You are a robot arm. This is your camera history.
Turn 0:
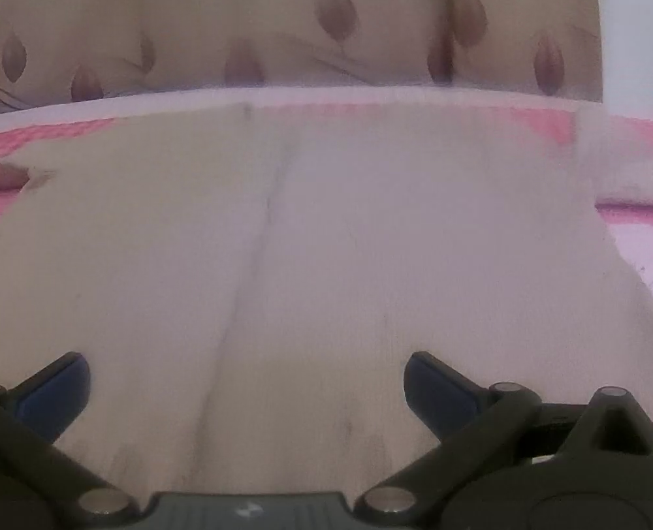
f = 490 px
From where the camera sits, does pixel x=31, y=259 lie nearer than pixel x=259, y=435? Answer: no
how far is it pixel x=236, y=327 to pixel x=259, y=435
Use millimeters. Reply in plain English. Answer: The real-world distance between pixel x=236, y=327 and pixel x=259, y=435 is approximately 59 mm.
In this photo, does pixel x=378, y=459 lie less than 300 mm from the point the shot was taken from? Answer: yes
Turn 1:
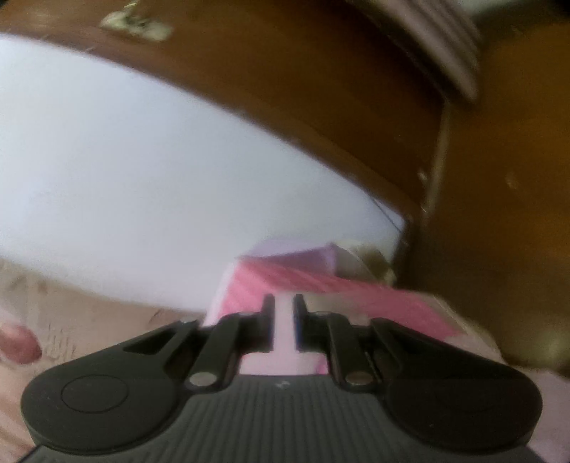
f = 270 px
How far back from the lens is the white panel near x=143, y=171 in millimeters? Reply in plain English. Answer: In camera coordinates, the white panel near x=143, y=171 has a depth of 425 mm.
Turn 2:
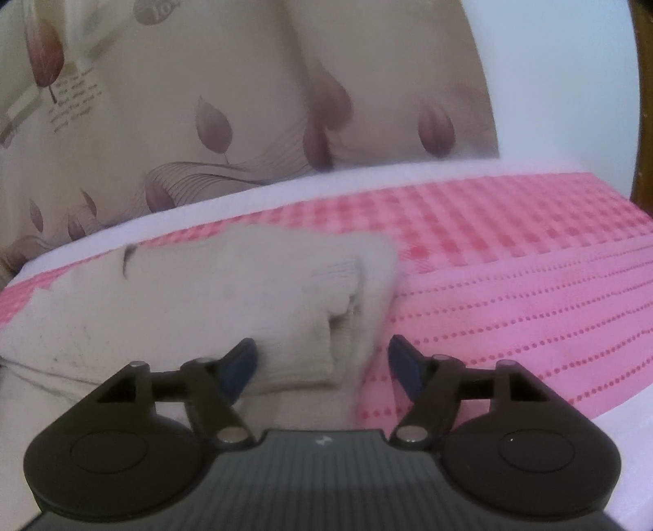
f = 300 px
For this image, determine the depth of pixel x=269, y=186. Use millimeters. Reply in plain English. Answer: Pixel x=269, y=186 appears at a camera distance of 402 mm.
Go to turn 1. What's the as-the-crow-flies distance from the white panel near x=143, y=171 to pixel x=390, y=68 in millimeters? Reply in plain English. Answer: The real-world distance between the white panel near x=143, y=171 and pixel x=390, y=68 is approximately 698 mm.
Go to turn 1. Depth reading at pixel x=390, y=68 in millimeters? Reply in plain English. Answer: The estimated depth of pixel x=390, y=68 from the camera is 608 mm.
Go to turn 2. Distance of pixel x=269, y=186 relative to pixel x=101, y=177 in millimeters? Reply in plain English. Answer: Between pixel x=101, y=177 and pixel x=269, y=186, the distance is 300 mm.
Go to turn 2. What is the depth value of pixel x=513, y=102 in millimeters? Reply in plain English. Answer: The photo places pixel x=513, y=102 at a depth of 335 mm.
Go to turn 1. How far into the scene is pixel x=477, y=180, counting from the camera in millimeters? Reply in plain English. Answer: Relative to the camera, pixel x=477, y=180 sits at a depth of 562 mm.
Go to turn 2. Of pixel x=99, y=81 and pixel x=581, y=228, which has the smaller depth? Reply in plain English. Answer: Out of pixel x=99, y=81 and pixel x=581, y=228, closest to the camera is pixel x=581, y=228.
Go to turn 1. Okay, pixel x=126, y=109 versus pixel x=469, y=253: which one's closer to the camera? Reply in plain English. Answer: When pixel x=126, y=109 and pixel x=469, y=253 are compared by distance to the camera, the closer is pixel x=126, y=109.
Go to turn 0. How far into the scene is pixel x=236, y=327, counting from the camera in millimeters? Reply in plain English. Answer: The camera is separated from pixel x=236, y=327 by 212 mm.
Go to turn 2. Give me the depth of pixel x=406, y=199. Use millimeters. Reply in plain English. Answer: Relative to the camera, pixel x=406, y=199 sits at a depth of 304 mm.
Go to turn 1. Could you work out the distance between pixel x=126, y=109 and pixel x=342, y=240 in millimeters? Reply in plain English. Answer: The real-world distance between pixel x=126, y=109 and pixel x=342, y=240 is approximately 552 mm.
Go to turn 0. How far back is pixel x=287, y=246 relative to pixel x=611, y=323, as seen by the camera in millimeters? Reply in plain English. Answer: Depth-wise, pixel x=287, y=246 exceeds pixel x=611, y=323 by 53 mm.
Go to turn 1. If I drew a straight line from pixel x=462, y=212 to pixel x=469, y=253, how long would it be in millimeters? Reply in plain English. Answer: Pixel x=469, y=253 lies at a distance from pixel x=462, y=212 of about 116 mm.
